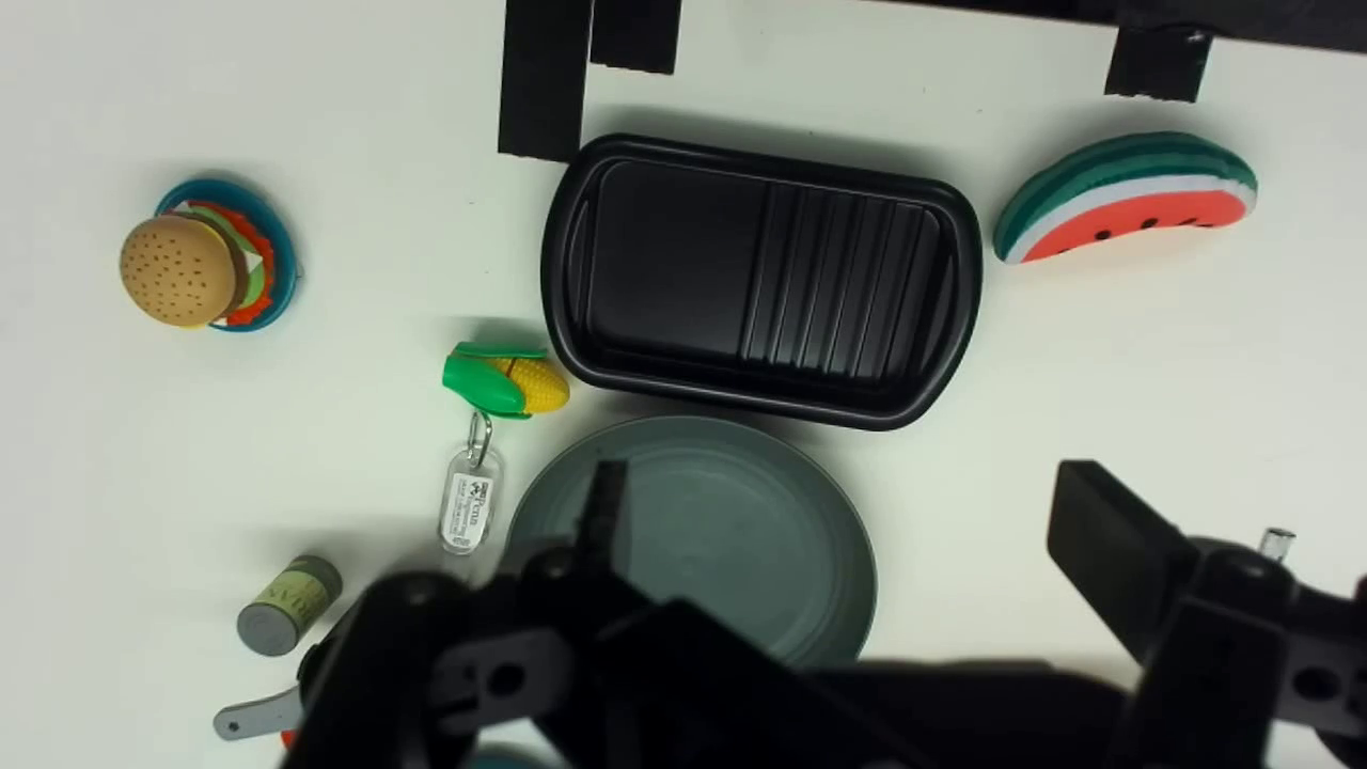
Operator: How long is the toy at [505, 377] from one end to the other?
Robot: 77 mm.
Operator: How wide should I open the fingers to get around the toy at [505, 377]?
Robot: 44 mm.
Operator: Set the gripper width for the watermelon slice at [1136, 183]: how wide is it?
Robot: 51 mm.
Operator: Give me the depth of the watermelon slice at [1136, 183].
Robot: 397 mm.
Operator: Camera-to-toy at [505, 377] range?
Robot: 487 mm.
